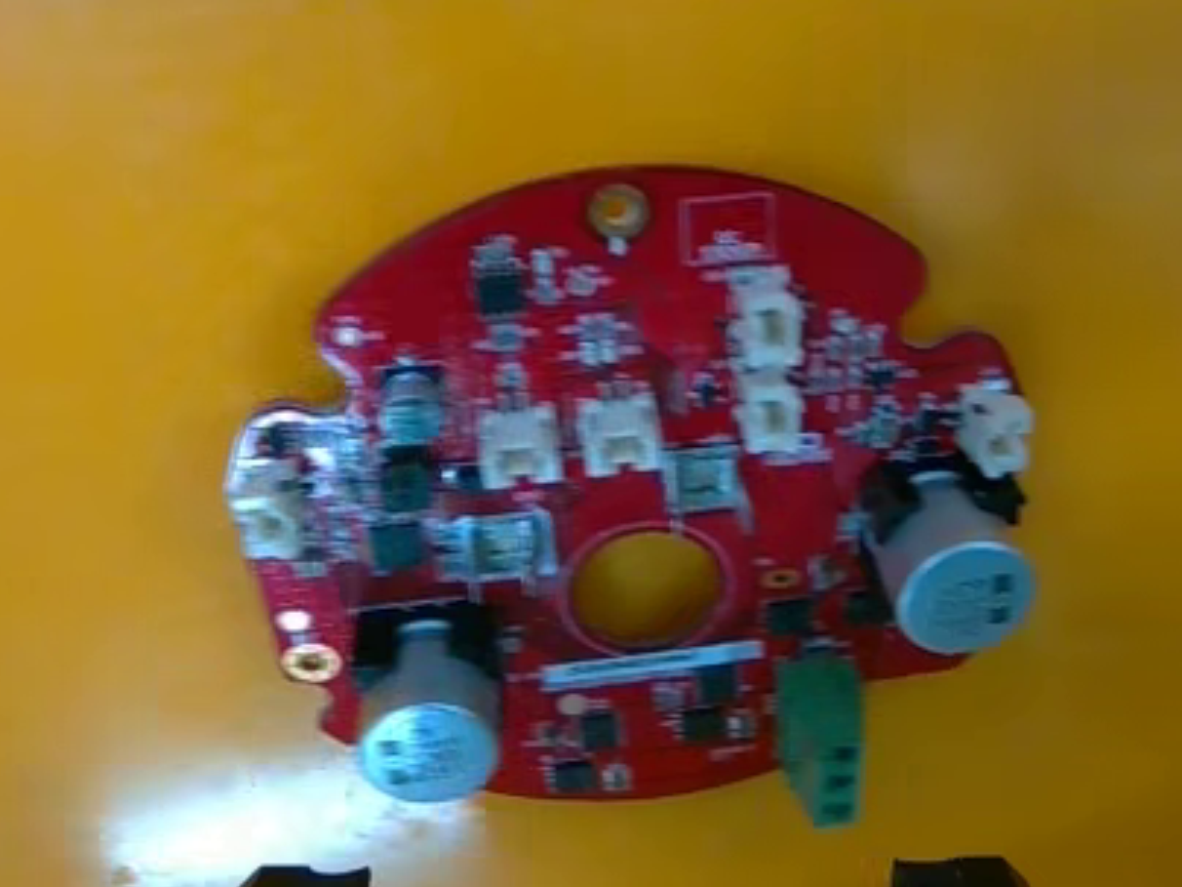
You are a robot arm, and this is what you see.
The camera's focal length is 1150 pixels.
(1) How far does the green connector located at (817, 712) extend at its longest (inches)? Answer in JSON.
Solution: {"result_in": 0.9}
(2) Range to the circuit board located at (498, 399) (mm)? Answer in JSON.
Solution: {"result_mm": 127}
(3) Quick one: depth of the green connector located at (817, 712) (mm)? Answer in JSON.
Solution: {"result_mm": 146}
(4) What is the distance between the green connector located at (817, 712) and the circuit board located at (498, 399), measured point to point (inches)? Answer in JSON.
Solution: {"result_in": 2.3}
